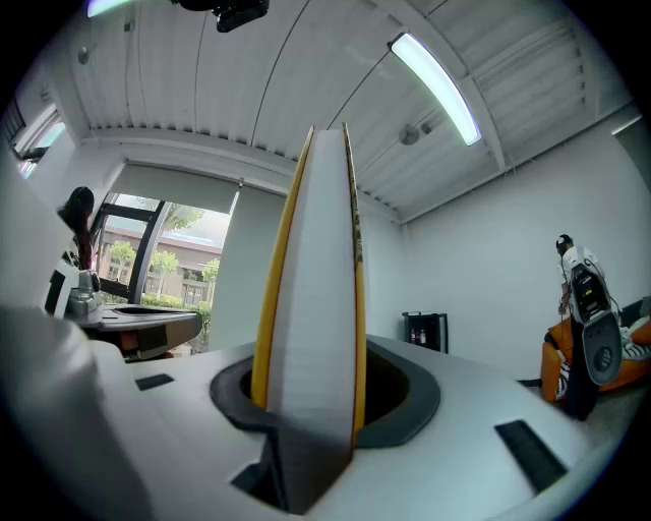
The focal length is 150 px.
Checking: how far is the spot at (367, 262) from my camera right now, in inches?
85.1 in, roughly.

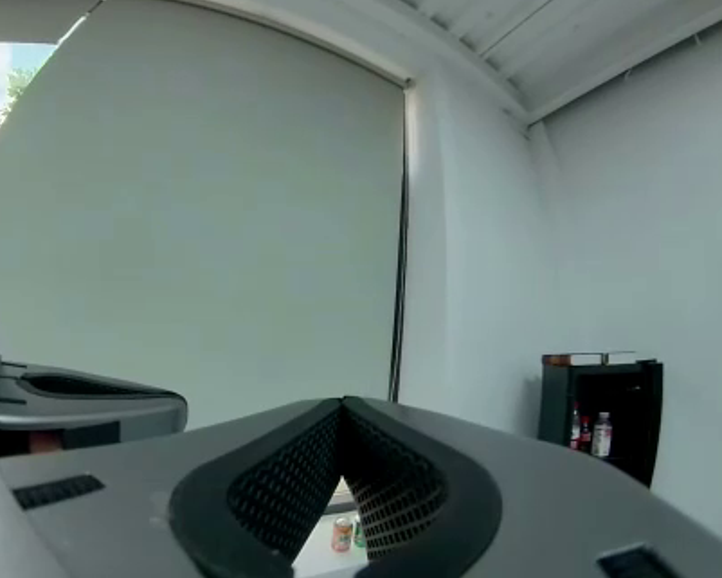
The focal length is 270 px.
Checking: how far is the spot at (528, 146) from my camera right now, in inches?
71.1 in, roughly.

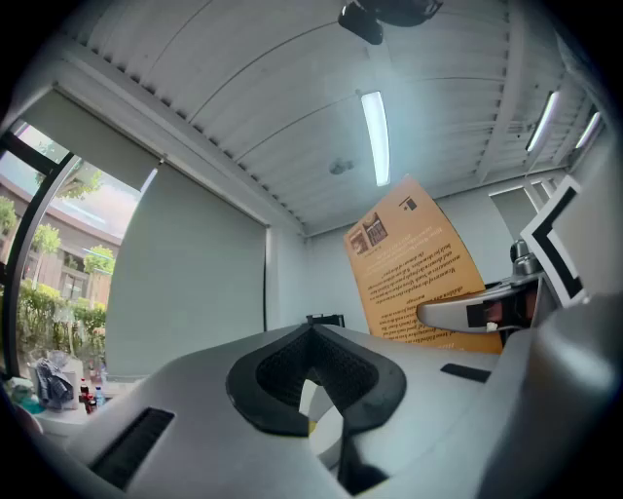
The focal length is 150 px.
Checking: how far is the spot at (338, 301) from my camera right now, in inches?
107.9 in, roughly.

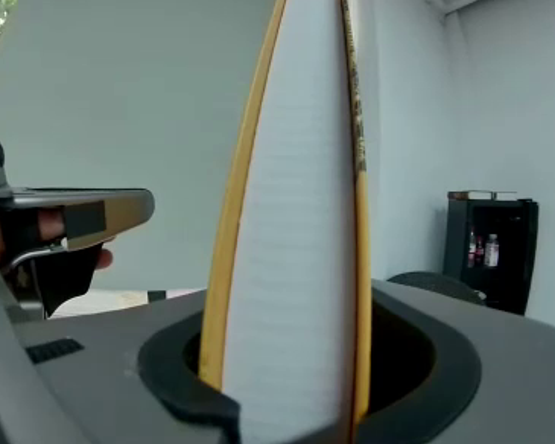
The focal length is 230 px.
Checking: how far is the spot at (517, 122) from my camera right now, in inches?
41.5 in, roughly.

